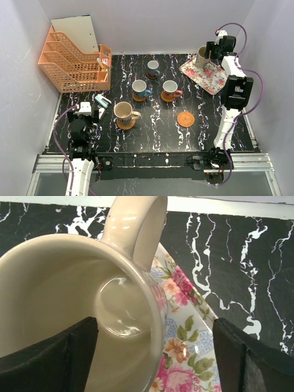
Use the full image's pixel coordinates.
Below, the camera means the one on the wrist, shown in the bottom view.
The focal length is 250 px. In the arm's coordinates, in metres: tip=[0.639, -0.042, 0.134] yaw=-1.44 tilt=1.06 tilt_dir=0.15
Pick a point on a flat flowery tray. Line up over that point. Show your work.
Flat flowery tray: pixel (181, 384)
Going straight down, the gripper lands at: (153, 322)
Error right in the image ~ 0.020 m
Error up in the image ~ -0.053 m
Image right, in the arm's axes = (cos(yaw), sin(yaw)) = (cos(-1.44), sin(-1.44)) = (0.130, -0.991)
Image up, in the arm's axes = (-sin(yaw), cos(yaw)) = (0.991, 0.130)
Move = error right * image right + error up * image up = 0.020 * (0.130, -0.991) + (-0.053) * (0.991, 0.130) = (-0.050, -0.027) m
New position = tip + move = (0.639, -0.042) + (-0.050, -0.027) = (0.589, -0.069) m
Distance to move = sqrt((-0.050)**2 + (-0.027)**2) = 0.057 m
Lined up already (within 0.02 m)? 0.057 >= 0.02, so no
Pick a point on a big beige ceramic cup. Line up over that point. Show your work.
Big beige ceramic cup: pixel (48, 290)
Going straight down, the gripper lands at: (153, 322)
Error right in the image ~ -0.060 m
Error up in the image ~ 0.018 m
Image right, in the arm's axes = (cos(yaw), sin(yaw)) = (cos(-1.44), sin(-1.44)) = (0.130, -0.991)
Image up, in the arm's axes = (-sin(yaw), cos(yaw)) = (0.991, 0.130)
Move = error right * image right + error up * image up = -0.060 * (0.130, -0.991) + 0.018 * (0.991, 0.130) = (0.010, 0.062) m
New position = tip + move = (0.639, -0.042) + (0.010, 0.062) = (0.649, 0.020) m
Distance to move = sqrt(0.010**2 + 0.062**2) = 0.063 m
Lined up already (within 0.02 m)? 0.063 >= 0.02, so no
